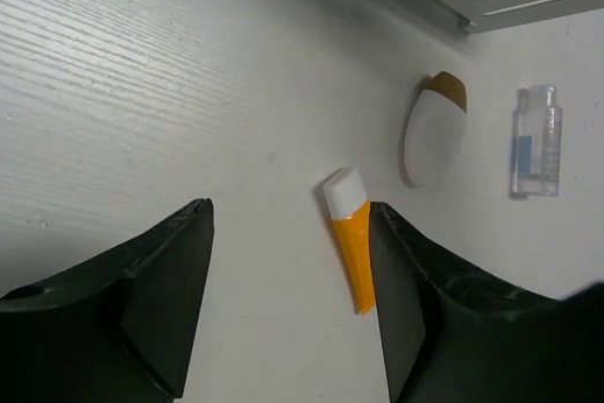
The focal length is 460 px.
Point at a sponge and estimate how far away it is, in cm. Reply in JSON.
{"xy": [434, 129], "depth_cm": 38.4}
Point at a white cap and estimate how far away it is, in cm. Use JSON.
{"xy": [346, 193], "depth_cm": 33.2}
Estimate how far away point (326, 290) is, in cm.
35.0
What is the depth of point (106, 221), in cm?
25.4
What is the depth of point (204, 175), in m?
0.29
